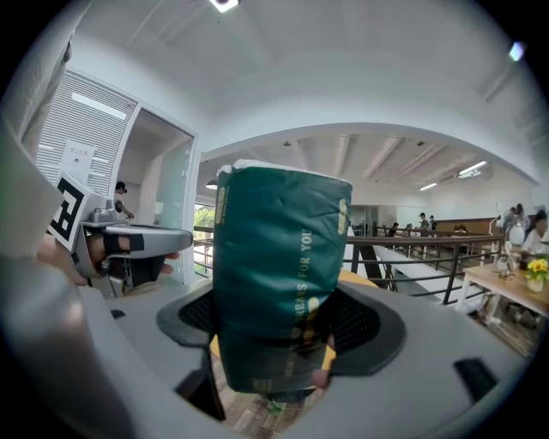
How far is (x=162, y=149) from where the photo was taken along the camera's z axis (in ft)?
4.419

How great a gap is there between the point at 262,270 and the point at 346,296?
60mm

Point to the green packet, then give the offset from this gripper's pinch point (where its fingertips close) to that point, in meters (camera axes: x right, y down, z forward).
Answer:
(278, 266), offset (0.009, -0.024, -0.032)

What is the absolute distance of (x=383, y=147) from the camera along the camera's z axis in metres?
2.689

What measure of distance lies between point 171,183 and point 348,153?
4.514 metres

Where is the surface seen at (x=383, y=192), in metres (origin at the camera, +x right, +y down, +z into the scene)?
(4.500, -1.061, 4.395)

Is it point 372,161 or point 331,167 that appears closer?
point 372,161

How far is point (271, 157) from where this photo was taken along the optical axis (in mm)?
4115

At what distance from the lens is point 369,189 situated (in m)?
4.612

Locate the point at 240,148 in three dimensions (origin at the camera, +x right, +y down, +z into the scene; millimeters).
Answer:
(-456, -927, 1576)

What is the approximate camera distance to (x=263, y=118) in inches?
52.79

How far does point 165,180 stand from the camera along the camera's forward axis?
1.615 metres

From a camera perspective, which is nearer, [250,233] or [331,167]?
[250,233]

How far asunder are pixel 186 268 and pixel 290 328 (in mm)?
1956

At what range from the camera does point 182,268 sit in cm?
145.0

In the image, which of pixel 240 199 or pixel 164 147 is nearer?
pixel 240 199

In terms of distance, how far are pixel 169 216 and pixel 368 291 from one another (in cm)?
215.1

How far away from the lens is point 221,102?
1.696 metres
